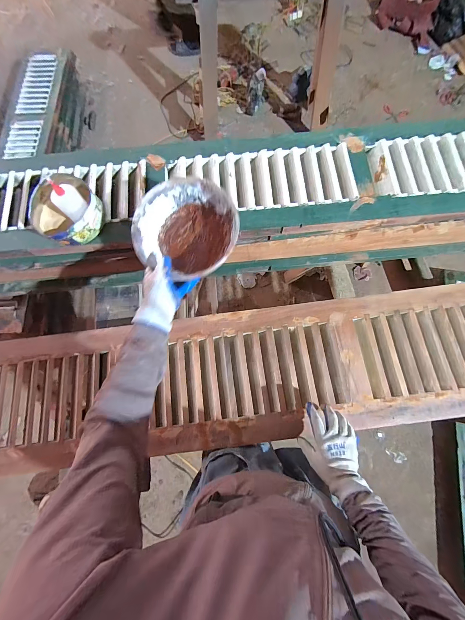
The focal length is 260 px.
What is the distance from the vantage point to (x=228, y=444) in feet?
2.052

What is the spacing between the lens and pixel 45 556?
19.7cm

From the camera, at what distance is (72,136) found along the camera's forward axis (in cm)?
170.4

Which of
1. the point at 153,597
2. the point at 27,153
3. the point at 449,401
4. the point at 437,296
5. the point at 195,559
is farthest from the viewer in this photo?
the point at 27,153

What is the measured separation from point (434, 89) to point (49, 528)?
2.636 m

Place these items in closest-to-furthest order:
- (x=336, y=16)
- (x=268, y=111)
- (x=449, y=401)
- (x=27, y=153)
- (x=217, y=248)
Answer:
1. (x=217, y=248)
2. (x=449, y=401)
3. (x=336, y=16)
4. (x=27, y=153)
5. (x=268, y=111)

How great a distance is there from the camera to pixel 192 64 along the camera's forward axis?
1894mm

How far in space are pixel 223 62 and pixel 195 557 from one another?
2422 mm

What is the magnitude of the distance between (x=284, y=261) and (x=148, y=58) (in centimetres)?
202.5

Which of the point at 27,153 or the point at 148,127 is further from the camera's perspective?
the point at 148,127

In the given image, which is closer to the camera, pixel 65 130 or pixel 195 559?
pixel 195 559

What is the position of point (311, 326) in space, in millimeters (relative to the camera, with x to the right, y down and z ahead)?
(212, 43, 707)

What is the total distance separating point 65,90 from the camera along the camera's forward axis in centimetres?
167.0

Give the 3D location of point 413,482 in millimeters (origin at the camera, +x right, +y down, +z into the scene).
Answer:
(856, 818, 1245)

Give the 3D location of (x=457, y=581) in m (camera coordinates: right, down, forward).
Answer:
(0.948, 1.140, 1.107)

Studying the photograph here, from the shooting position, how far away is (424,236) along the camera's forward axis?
71.7 centimetres

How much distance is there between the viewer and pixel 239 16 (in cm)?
183.7

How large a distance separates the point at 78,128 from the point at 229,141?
5.295 ft

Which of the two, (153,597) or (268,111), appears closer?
(153,597)

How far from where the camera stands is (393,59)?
67.84 inches

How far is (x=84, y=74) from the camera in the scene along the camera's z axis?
1.812 meters

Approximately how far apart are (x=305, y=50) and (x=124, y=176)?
1955mm

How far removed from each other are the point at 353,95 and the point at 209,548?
7.773 feet
